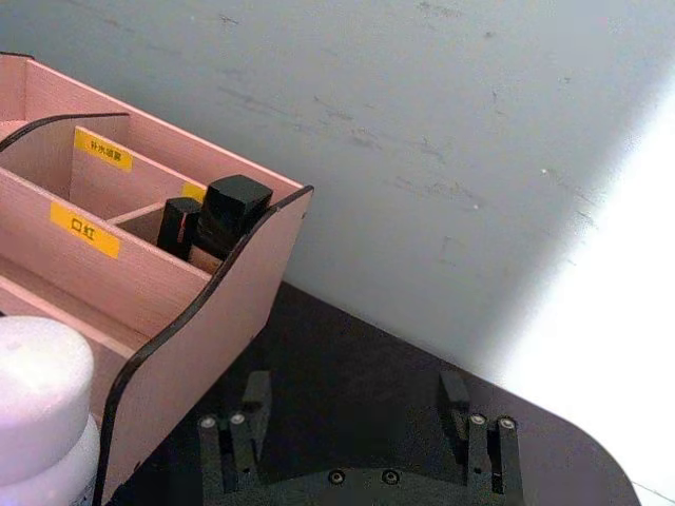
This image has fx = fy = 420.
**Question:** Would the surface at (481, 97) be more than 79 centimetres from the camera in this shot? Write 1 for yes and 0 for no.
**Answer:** 0

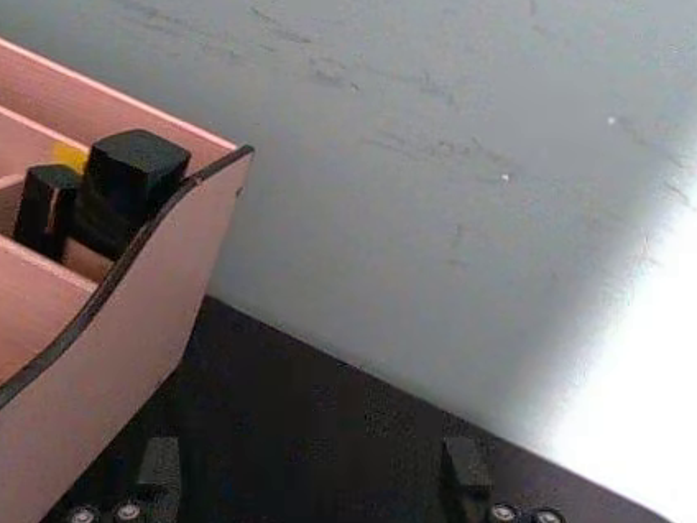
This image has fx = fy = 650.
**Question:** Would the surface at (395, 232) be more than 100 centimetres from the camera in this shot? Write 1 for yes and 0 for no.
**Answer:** 0

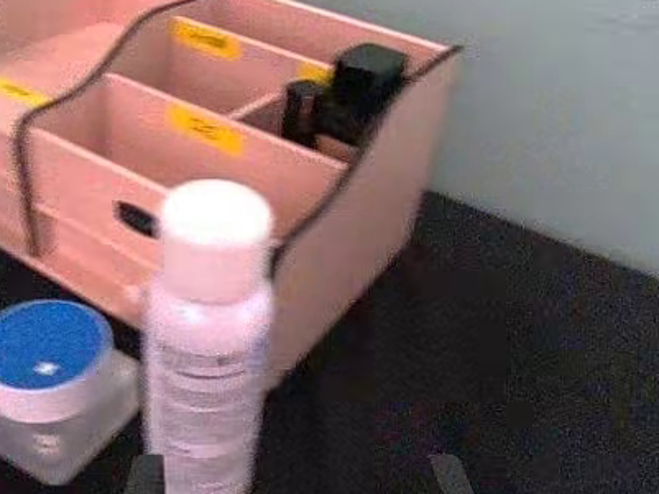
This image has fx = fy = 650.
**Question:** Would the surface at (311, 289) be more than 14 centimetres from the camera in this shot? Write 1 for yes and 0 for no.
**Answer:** 1

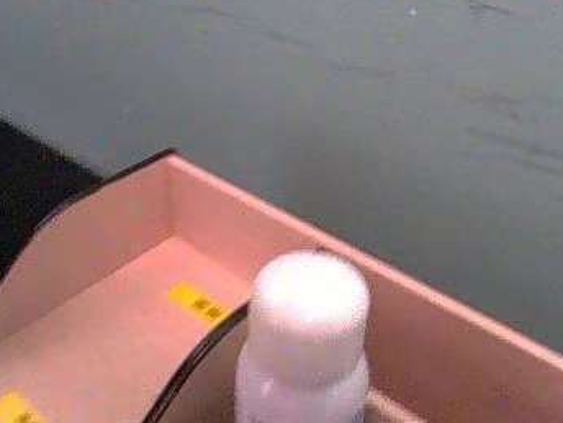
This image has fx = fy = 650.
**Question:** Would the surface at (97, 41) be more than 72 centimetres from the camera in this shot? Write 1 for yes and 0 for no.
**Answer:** 0

